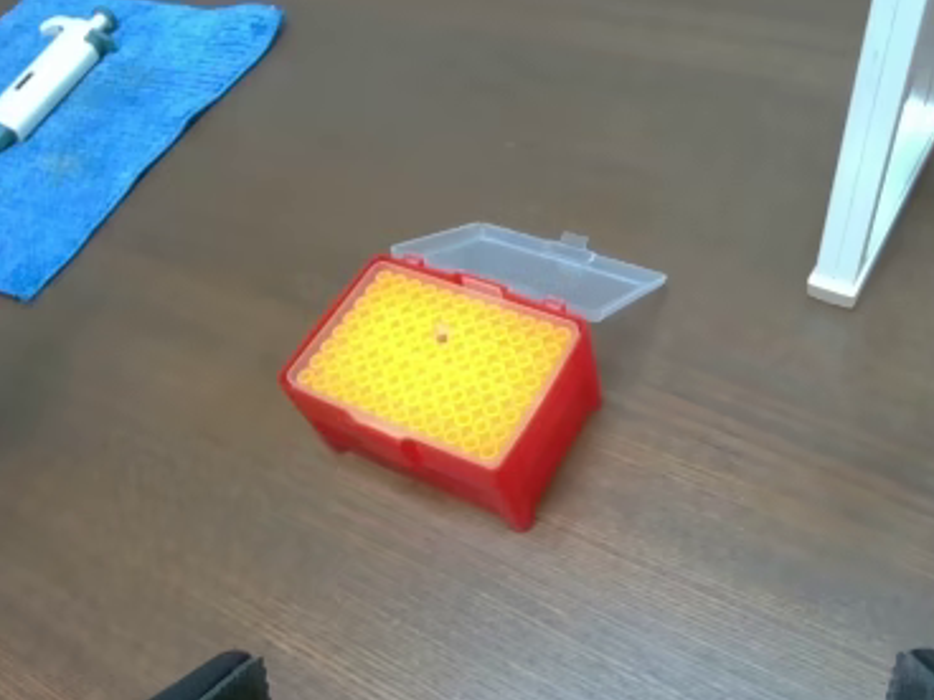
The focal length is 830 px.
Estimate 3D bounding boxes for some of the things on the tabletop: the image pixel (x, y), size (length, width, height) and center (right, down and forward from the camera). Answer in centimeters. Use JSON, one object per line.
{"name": "red pipette tip box", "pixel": [475, 389], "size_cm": [12.7, 9.2, 6.0], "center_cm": [-0.7, 2.2, 40.0]}

